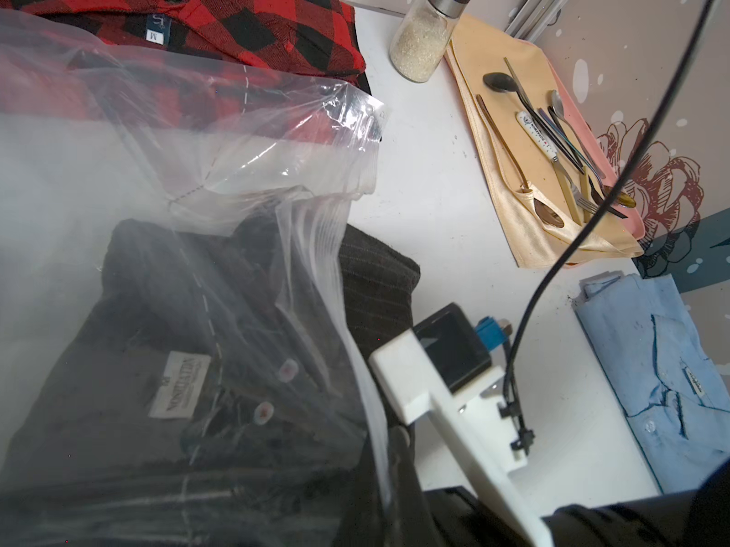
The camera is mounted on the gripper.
Looking at this photo, what's the depth of the spot at pixel (533, 225)? Roughly is fine. Say it as you would aloud.

thirty-six centimetres

Measure the spot at pixel (643, 467) to the spot at pixel (400, 27), straight line. Roughly is fine. Say it as you would aloud.

fifty-four centimetres

I want to know how far the spot at pixel (671, 420) is from the spot at pixel (533, 225). Roughly is fine. Say it as you would aloud.

twenty-five centimetres

Need depth of the spot at pixel (643, 467) from the camera. Roughly is fine. Say it as you would aloud.

thirty-one centimetres

Estimate the camera's range to the spot at pixel (400, 27). Roughly is fine. Say it as you would aloud.

thirty-six centimetres

I need to know which is nearer the camera, the spot at pixel (565, 358) or the spot at pixel (343, 493).

the spot at pixel (343, 493)

What depth would a depth sensor at the camera report for the spot at pixel (642, 239)? Roughly is fine. Say it as you would aloud.

forty-eight centimetres

